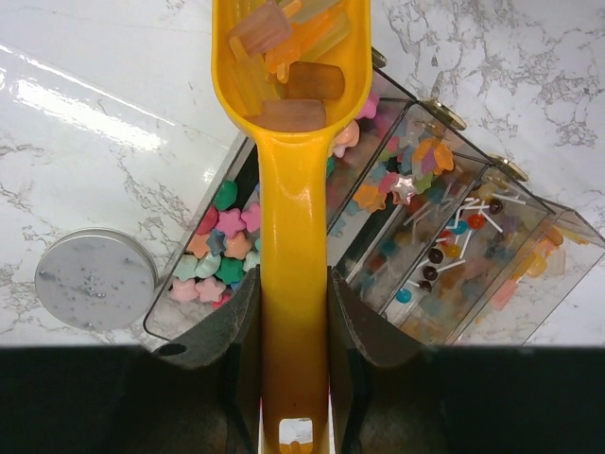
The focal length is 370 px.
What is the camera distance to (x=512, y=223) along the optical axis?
335 millimetres

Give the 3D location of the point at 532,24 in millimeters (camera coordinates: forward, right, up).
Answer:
(300, 190, 167)

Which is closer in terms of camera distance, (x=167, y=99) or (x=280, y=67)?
(x=280, y=67)

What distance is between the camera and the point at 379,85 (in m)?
0.255

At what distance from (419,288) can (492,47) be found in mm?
222

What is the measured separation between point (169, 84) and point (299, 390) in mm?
224

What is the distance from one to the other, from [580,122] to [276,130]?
349 millimetres

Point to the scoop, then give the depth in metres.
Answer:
(294, 170), 0.123 metres

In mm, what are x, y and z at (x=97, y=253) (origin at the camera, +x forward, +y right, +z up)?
(275, -152, -19)

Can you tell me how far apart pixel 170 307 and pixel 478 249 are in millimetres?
295

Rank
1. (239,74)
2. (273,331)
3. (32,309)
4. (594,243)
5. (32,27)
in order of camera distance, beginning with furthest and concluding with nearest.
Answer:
1. (594,243)
2. (32,309)
3. (32,27)
4. (239,74)
5. (273,331)

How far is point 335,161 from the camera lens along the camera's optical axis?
288 mm

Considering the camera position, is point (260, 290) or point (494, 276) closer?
point (260, 290)

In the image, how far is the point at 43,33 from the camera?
0.230 metres

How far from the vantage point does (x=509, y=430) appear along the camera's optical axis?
2.9cm

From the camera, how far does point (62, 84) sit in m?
0.241

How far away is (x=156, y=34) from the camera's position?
0.243m

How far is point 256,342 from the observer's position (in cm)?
10.2
